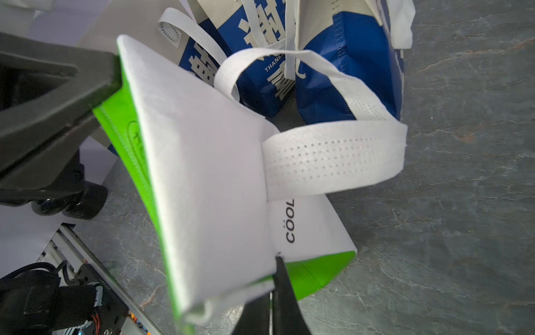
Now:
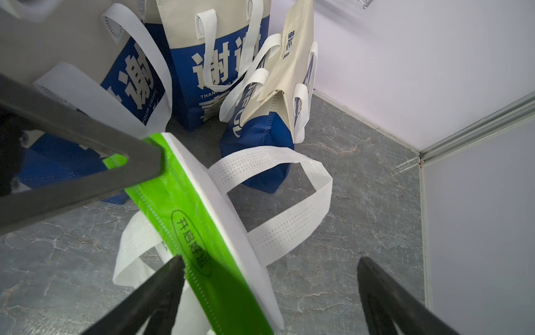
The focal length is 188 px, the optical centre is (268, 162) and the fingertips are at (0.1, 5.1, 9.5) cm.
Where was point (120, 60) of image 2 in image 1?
[184, 61]
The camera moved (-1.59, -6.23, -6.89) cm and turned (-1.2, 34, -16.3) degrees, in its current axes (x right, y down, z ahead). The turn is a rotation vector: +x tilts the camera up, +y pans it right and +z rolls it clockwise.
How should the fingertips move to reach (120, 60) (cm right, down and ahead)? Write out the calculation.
Same point in image 1: (184, 61)
Lens distortion: small
With the camera's turn undone = (184, 61) rotated by (1.2, -34, 16.3) degrees = (37, -62)
Disparity in y = -62 − 60 = -122 px
Pixels from centre = -62 − 162 = -224 px
Depth = (focal length × move down − pixels from centre × move ahead) / disparity = (188 × (-6.23) − (-224) × (-6.89)) / (-122) = (-1171.24 − 1543.36) / (-122) = -2714.6 / (-122) = 22.3 cm
Right of the camera ≈ -17.8 cm
Down from the camera ≈ -11.4 cm
Offset = (right, down, depth) − fingertips = (-17.8, -11.4, 22.3) − (0.1, 5.1, 9.5) = (-17.9, -16.5, 12.8) cm
Between the fingers? no
